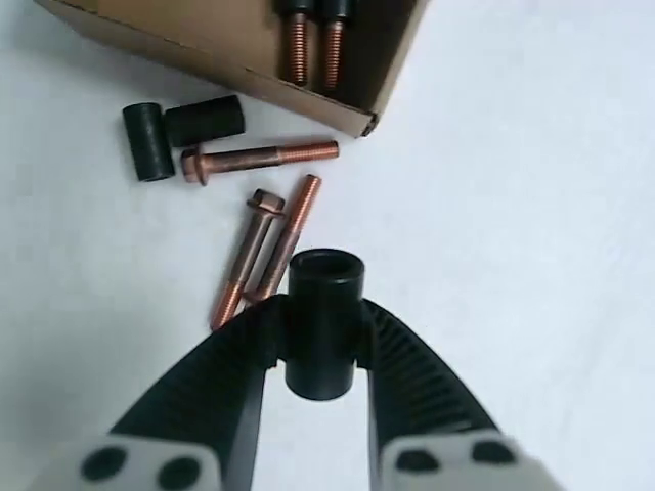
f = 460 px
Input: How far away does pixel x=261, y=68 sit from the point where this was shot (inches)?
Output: 8.7
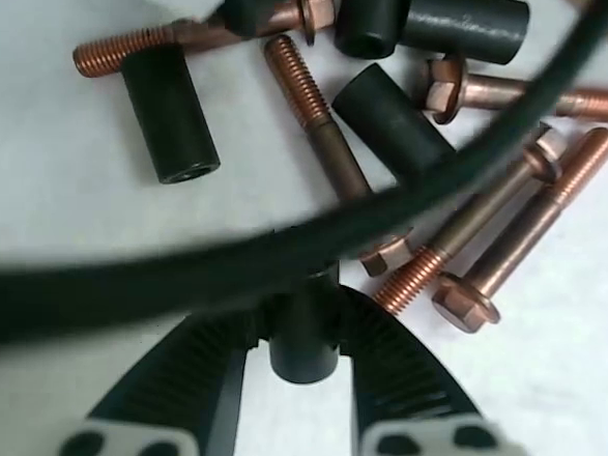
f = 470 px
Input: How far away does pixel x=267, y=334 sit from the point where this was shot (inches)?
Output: 4.9
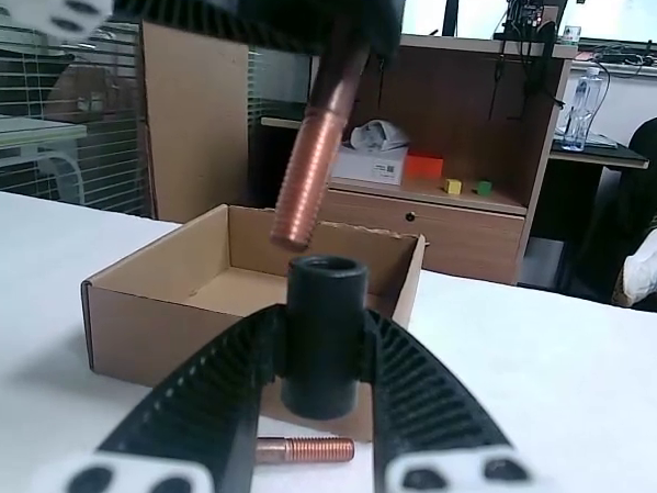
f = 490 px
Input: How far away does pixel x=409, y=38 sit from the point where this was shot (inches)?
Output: 40.3
